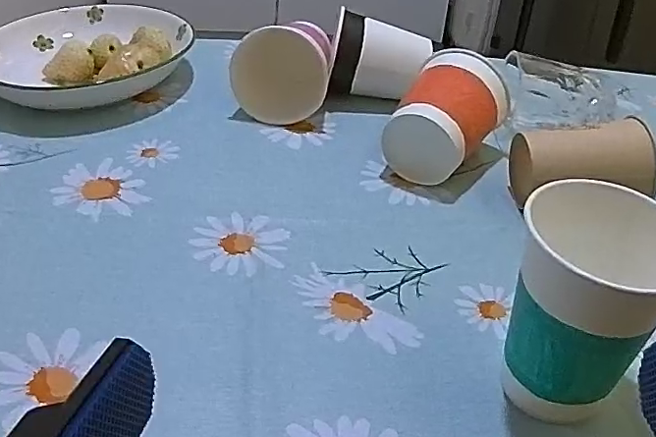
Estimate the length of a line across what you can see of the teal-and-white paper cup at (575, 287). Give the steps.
Actual span ≈ 10.4 cm
Edges: (502, 385), (644, 195)
Span in the image = √((644 - 502)² + (385 - 195)²) = 237 px
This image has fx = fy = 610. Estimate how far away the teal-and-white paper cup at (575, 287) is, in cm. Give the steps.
Distance = focal length × actual span / span in the image = 610 × 10.4 / 237 = 26.8 cm
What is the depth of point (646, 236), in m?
0.250
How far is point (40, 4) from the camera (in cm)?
111.1
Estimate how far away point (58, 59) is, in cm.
43.2
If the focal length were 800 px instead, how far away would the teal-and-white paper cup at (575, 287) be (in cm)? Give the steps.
Distance = focal length × actual span / span in the image = 800 × 10.4 / 237 = 35.1 cm
